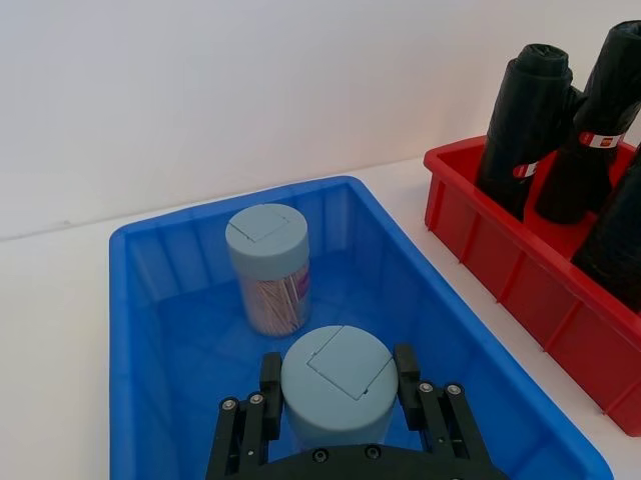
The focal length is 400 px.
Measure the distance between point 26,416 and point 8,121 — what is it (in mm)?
211

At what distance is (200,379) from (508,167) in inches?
9.75

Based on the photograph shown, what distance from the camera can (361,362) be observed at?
0.17 meters

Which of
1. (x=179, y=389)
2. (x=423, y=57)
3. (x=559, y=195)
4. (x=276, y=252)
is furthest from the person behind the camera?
(x=423, y=57)

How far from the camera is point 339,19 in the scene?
0.34 m

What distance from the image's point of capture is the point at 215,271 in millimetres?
299

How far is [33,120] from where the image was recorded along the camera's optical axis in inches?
11.77

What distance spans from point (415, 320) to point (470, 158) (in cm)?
17.9

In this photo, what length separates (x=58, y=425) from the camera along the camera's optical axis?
235mm

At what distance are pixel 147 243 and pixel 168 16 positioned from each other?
171 mm

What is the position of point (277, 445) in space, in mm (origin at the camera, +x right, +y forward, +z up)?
(-24, 216, -116)

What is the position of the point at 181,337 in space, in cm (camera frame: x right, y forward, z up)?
(-9.6, 26.9, -7.0)

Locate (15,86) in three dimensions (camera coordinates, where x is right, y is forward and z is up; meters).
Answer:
(-0.221, 0.281, 0.107)

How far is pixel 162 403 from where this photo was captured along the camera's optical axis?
0.704 feet

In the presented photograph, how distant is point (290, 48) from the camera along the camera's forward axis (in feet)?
1.10

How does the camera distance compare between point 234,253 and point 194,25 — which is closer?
point 234,253

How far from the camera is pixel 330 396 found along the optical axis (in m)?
0.16

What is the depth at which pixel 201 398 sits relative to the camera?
0.24 m

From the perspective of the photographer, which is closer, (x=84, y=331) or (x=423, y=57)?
(x=84, y=331)

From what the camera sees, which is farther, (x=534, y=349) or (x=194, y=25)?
(x=194, y=25)

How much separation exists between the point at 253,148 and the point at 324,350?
0.846 ft

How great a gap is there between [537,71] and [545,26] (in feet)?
0.82

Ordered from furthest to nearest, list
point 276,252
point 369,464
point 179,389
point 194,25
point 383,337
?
point 194,25, point 383,337, point 179,389, point 276,252, point 369,464
